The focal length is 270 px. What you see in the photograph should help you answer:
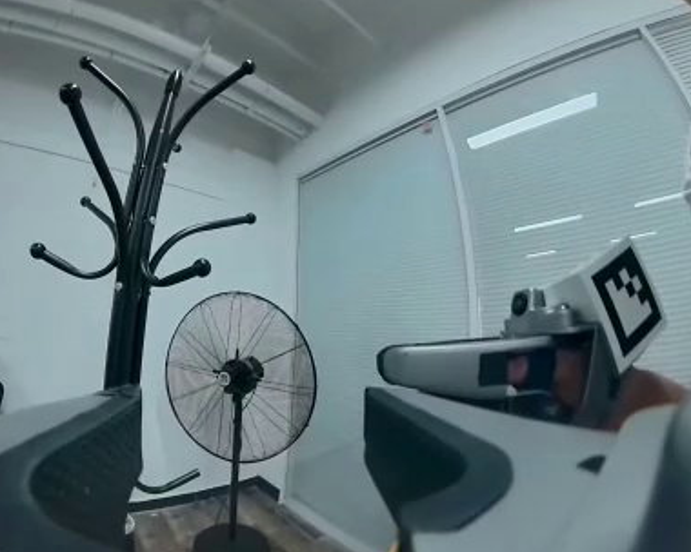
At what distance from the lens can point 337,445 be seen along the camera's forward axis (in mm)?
1443

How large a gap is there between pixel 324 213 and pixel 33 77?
2.088 meters

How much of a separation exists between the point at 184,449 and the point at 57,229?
151.1 cm

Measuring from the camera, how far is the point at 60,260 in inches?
8.70

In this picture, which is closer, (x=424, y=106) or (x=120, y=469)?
(x=120, y=469)

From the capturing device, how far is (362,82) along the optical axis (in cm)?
169.1

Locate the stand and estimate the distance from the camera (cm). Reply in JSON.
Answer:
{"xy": [130, 240], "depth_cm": 27.7}

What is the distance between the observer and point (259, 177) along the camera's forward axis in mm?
1986

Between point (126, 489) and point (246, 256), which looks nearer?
point (126, 489)

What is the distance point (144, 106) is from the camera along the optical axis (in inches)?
51.22

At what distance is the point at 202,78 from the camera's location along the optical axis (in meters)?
1.240

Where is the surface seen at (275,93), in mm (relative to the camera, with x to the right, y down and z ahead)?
(-383, -1176, 1511)

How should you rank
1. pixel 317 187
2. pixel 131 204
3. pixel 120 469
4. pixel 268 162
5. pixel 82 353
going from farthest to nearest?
pixel 268 162 > pixel 317 187 > pixel 82 353 > pixel 131 204 > pixel 120 469

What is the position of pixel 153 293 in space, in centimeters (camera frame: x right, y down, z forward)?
(-106.8, 11.0, 128.8)

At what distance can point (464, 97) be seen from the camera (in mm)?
1238

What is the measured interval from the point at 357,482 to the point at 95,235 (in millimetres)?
1977

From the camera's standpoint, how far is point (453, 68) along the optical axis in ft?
4.320

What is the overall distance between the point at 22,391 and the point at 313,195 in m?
2.088
